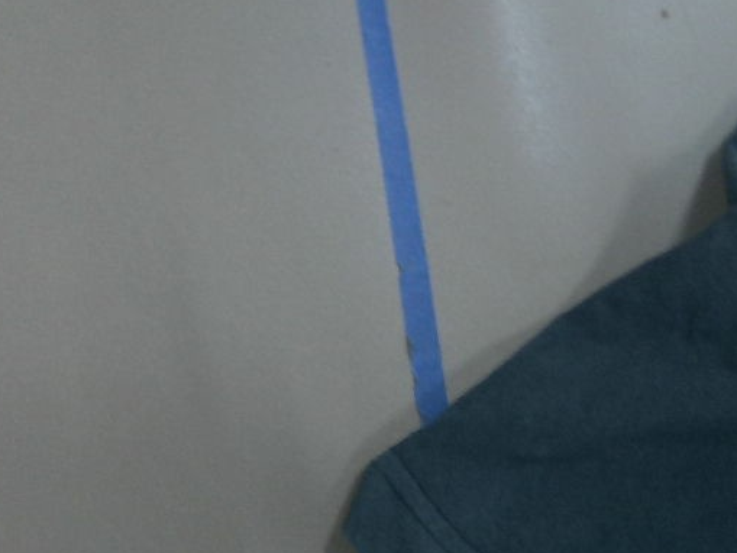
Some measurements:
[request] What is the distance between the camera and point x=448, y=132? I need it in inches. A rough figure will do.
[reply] 9
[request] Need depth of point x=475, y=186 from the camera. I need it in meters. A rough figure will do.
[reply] 0.22
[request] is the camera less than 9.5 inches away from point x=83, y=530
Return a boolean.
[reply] true
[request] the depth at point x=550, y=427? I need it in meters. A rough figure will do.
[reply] 0.20
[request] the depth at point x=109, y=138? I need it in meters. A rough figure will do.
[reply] 0.20
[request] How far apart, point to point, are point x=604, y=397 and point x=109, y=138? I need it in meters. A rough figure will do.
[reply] 0.17
